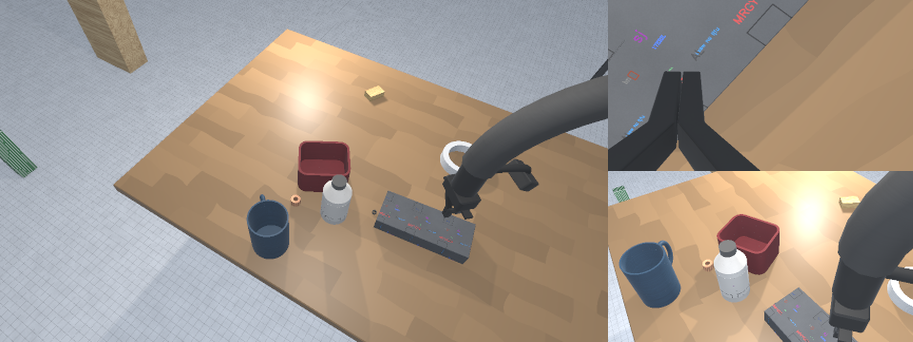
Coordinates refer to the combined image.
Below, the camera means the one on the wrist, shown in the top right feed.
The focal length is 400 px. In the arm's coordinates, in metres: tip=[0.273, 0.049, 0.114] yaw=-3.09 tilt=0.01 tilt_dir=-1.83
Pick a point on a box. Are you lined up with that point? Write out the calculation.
Box: pixel (680, 3)
Going straight down, the gripper lands at: (689, 16)
Gap right in the image ≈ -0.005 m
Gap up in the image ≈ 0.007 m
Image right, in the arm's axes = (cos(yaw), sin(yaw)) = (cos(-3.09), sin(-3.09)) = (-0.999, -0.052)
Image up, in the arm's axes = (-sin(yaw), cos(yaw)) = (0.052, -0.999)
Move = gap right · image right + gap up · image up = -0.005 · (-0.999, -0.052) + 0.007 · (0.052, -0.999) = (0.005, -0.007) m
New position = tip + move = (0.273, 0.049) + (0.005, -0.007) = (0.278, 0.042) m
Length of the move = √(0.005² + (-0.007)²) = 0.009 m
Lined up (within 0.02 m)? 0.009 < 0.02, so yes
